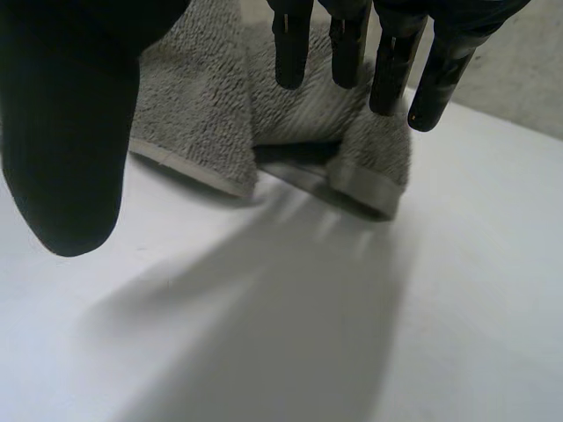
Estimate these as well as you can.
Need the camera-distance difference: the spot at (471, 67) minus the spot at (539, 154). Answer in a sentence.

The depth of the spot at (471, 67) minus the depth of the spot at (539, 154) comes out to 77 mm.

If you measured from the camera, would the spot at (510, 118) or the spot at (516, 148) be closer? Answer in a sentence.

In the comparison between the spot at (510, 118) and the spot at (516, 148), the closer to the camera is the spot at (516, 148).

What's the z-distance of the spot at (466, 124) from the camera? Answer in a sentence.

Looking through the camera, the spot at (466, 124) is about 524 mm away.

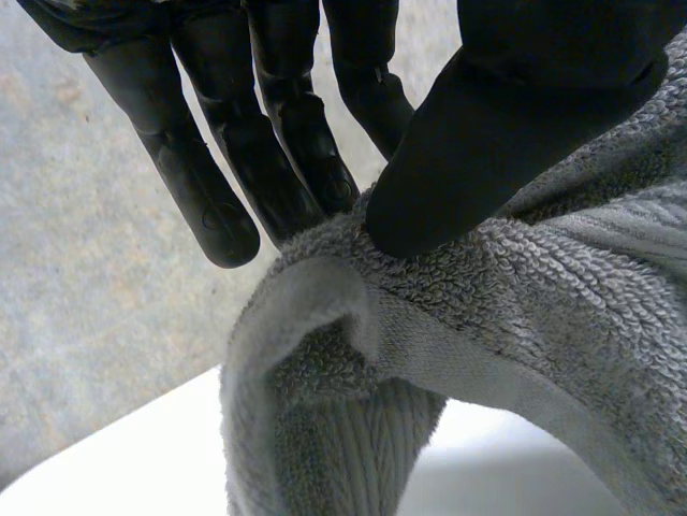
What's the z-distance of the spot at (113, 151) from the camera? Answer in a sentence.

Looking through the camera, the spot at (113, 151) is about 548 mm away.

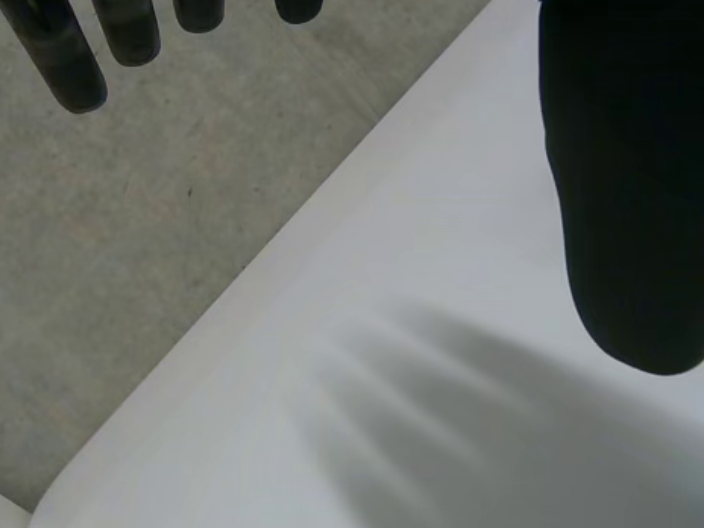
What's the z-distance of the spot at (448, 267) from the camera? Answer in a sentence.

Looking through the camera, the spot at (448, 267) is about 355 mm away.

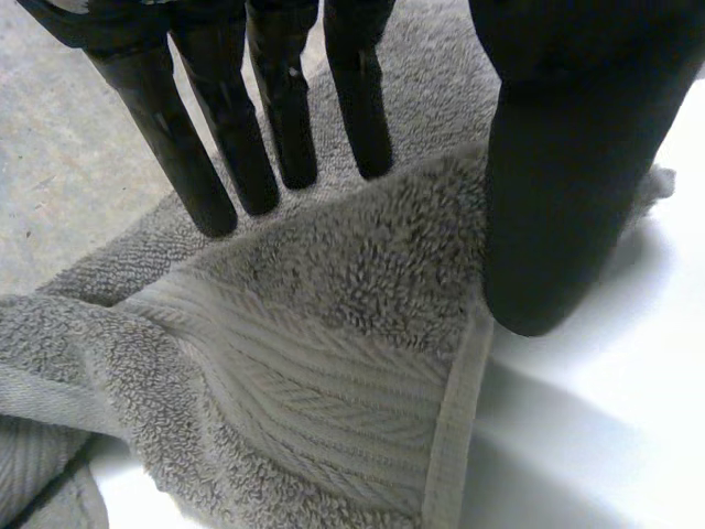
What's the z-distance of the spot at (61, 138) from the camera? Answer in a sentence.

Looking through the camera, the spot at (61, 138) is about 562 mm away.

